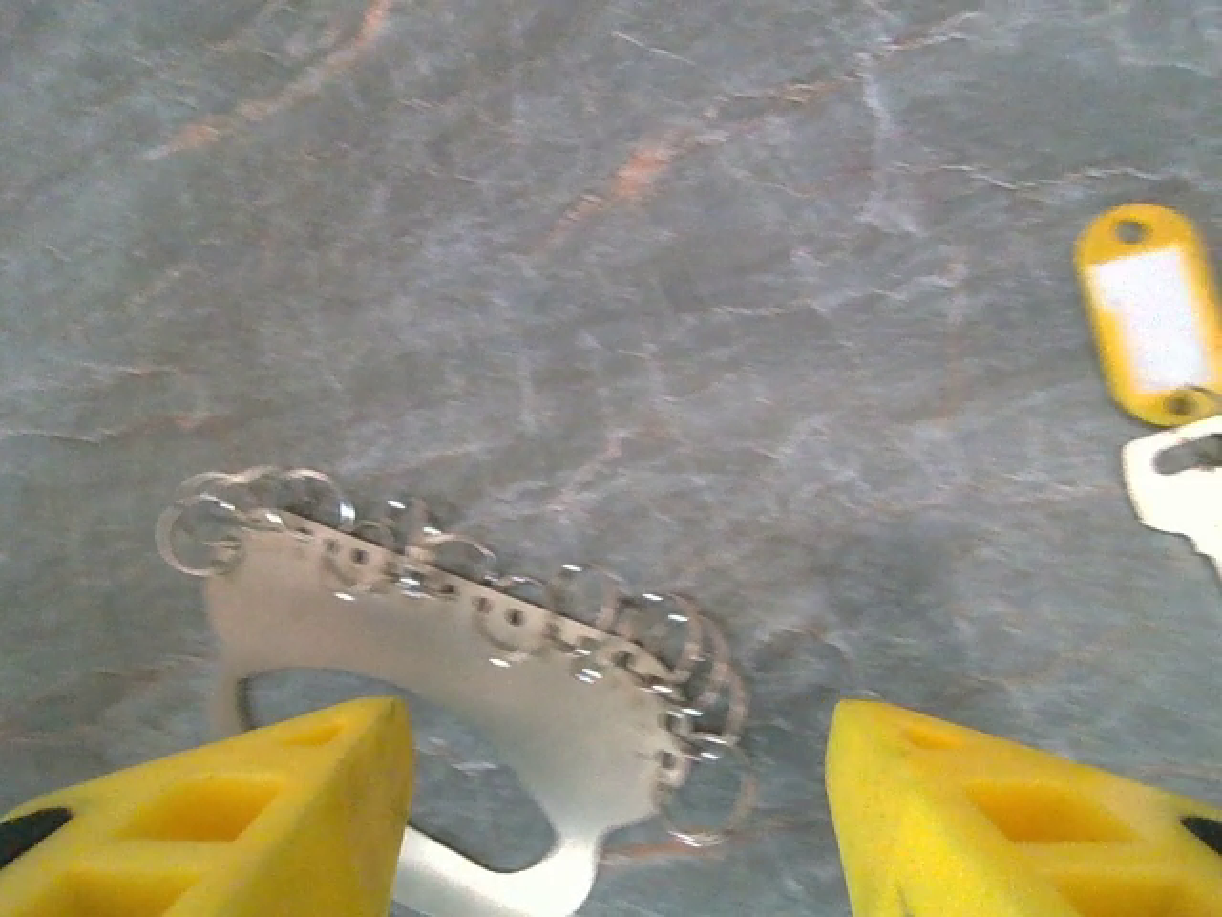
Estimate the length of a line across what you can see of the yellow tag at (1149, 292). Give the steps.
Actual size ≈ 4.9 cm
Edge pixels: (1127, 204), (1182, 423)
Size in pixels = sqrt((1182 - 1127)^2 + (423 - 204)^2) = 226 px
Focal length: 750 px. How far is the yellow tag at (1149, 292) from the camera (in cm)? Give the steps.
Depth = focal length * actual size / size in pixels = 750 * 4.9 / 226 = 16.3 cm
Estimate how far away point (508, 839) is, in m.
0.182
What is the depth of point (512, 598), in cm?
19.2
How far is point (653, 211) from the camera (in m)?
0.197
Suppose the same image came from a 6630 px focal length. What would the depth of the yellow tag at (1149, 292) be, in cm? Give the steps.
Depth = focal length * actual size / size in pixels = 6630 * 4.9 / 226 = 143.7 cm
